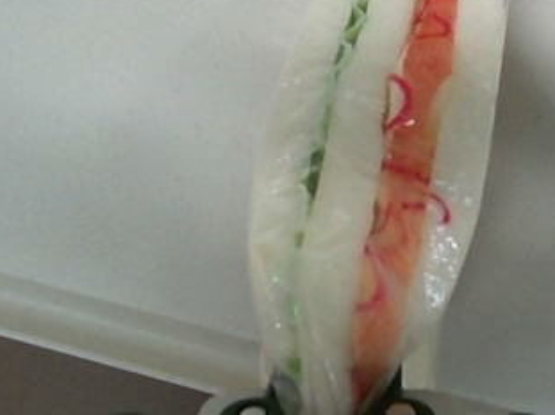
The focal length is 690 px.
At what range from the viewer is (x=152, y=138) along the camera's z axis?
24.4 centimetres

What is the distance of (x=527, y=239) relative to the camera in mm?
223

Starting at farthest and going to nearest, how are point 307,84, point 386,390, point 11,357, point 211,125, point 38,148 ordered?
point 11,357
point 38,148
point 211,125
point 307,84
point 386,390

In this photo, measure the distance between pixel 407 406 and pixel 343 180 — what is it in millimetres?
46

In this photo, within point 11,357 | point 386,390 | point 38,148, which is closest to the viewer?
point 386,390

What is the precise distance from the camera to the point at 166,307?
0.271m

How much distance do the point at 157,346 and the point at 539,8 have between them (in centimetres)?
18.5

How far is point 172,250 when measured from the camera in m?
0.260

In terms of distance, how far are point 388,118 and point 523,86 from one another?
0.259 feet

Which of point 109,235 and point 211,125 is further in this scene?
point 109,235

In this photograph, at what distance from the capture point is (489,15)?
0.157m

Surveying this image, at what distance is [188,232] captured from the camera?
256mm

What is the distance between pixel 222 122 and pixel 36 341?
0.371ft

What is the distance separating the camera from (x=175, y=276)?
0.868 feet

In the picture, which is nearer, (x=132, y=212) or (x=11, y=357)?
(x=132, y=212)

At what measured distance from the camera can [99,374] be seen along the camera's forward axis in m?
0.293

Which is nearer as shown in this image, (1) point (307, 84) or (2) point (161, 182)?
(1) point (307, 84)

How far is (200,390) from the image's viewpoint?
284 mm

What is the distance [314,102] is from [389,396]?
0.213 feet

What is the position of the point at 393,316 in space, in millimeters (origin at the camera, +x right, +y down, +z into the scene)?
(22, 20, 131)

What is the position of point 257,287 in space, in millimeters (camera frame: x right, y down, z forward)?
(-3, 15, 140)

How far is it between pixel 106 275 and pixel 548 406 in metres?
0.169

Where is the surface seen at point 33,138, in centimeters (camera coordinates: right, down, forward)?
(-8.3, -2.5, 25.7)
